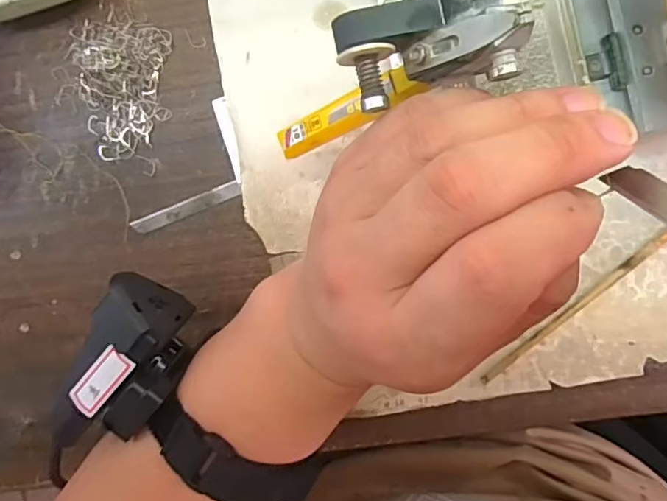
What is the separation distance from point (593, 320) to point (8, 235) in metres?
0.35

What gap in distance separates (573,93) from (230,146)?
0.20m

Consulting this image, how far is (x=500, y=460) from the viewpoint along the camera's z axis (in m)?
0.35

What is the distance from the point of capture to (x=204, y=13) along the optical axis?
28.7cm

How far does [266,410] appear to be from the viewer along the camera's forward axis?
225 mm

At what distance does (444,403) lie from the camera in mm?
302

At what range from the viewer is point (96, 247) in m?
0.32

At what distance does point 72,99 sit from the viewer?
12.28 inches

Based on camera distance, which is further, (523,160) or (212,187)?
(212,187)

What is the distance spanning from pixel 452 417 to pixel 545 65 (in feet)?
0.65

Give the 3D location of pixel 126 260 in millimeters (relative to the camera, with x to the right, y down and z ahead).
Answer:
(-122, 3, 317)

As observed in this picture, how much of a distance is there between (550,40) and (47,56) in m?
0.29

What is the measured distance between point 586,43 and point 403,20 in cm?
15.6

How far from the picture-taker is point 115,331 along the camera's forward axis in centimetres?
24.0

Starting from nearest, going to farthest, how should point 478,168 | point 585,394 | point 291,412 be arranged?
1. point 478,168
2. point 291,412
3. point 585,394

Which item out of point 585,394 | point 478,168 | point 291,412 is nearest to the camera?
point 478,168

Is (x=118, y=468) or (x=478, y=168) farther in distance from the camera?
(x=118, y=468)

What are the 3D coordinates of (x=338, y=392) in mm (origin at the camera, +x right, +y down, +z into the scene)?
(3, 56, 225)

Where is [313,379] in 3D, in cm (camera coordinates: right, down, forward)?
(-0.7, 4.9, 21.9)

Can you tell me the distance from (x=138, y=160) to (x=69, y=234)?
61 millimetres

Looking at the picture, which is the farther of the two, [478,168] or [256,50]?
[256,50]

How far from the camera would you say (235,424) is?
0.757ft

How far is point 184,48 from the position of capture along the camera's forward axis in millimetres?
299
